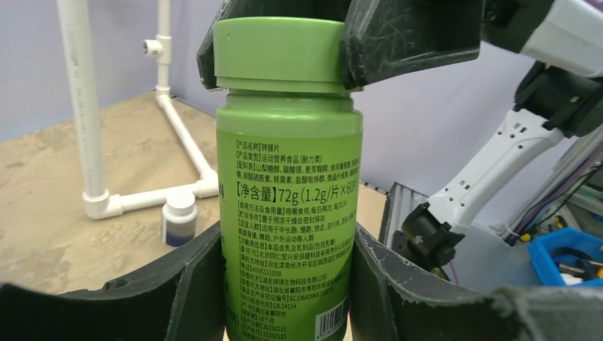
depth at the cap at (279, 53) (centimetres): 7.8
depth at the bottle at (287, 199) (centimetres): 8.7
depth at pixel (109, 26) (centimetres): 66.6
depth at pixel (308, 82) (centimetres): 8.1
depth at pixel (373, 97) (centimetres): 73.3
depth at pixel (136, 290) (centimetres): 6.5
